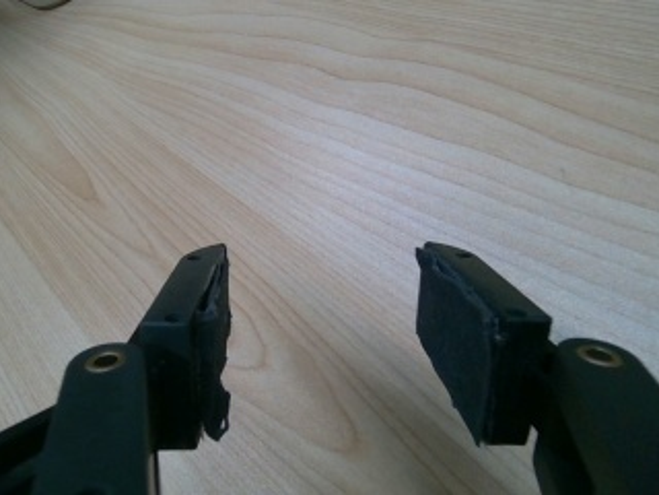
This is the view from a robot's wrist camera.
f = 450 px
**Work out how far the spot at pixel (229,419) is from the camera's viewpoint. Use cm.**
13.0 cm

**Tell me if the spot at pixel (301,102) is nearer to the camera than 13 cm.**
no

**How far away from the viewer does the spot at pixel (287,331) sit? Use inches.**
5.6 in

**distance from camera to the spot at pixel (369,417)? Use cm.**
12.4 cm

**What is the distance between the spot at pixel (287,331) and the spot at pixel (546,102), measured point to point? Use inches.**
4.7 in

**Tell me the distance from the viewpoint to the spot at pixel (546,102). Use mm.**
163 mm

